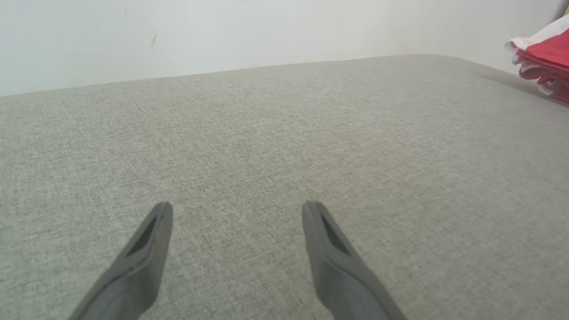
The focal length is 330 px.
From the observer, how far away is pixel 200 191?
143 millimetres

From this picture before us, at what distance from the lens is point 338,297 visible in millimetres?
76

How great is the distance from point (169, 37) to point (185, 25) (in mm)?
29

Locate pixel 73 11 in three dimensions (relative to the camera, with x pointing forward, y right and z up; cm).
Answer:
(37.2, -25.4, 18.3)

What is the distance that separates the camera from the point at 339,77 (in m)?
0.346

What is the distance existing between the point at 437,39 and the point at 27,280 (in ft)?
2.985

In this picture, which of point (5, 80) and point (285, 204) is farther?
point (5, 80)

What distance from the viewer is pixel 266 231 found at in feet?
0.426

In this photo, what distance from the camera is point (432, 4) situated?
0.765 meters

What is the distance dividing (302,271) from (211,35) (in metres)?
0.461

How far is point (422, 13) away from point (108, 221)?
802 mm

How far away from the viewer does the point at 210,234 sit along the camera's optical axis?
0.122 m

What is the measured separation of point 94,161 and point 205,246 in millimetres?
79

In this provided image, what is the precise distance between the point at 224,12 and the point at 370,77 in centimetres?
26.3

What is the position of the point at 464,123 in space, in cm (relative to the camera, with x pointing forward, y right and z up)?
(27.3, 13.8, 2.7)

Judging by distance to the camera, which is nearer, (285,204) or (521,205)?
(285,204)

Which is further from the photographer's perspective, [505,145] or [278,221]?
[505,145]

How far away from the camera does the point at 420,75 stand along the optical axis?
1.273 ft

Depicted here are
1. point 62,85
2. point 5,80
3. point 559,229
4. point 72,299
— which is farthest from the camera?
point 62,85

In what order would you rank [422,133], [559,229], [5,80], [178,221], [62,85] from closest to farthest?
[178,221], [559,229], [422,133], [5,80], [62,85]

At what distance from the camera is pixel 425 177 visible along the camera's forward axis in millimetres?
191

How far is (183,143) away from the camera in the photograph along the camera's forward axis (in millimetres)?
177

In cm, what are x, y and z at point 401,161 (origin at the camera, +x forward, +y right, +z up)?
(20.1, 6.8, -0.2)
